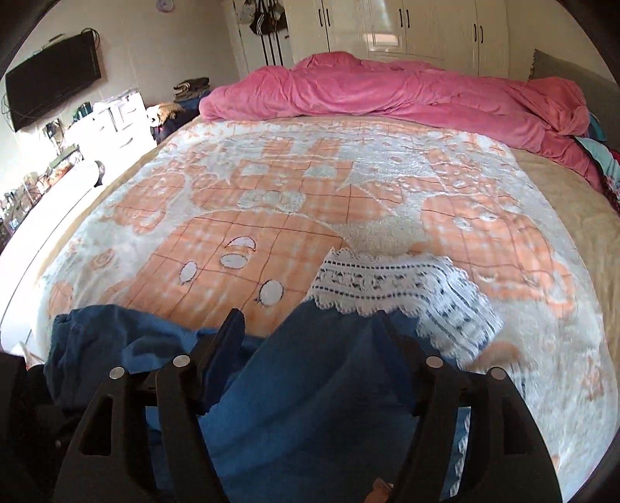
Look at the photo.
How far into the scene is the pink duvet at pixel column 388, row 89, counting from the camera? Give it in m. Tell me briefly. About 0.541m.
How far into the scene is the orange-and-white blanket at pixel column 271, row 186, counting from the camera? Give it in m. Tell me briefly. About 0.367m.
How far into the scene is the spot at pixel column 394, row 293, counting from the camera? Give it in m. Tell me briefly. About 0.182m.
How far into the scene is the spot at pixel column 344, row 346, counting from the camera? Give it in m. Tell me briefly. About 0.166m.
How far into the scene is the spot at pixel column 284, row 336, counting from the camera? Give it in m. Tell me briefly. About 0.172m.
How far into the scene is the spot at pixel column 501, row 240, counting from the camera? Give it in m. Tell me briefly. About 0.227m.
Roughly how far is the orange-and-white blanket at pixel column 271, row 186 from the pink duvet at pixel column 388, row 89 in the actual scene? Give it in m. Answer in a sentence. It comes to 0.504m.
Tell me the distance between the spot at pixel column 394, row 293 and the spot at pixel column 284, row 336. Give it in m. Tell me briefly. ~0.093m
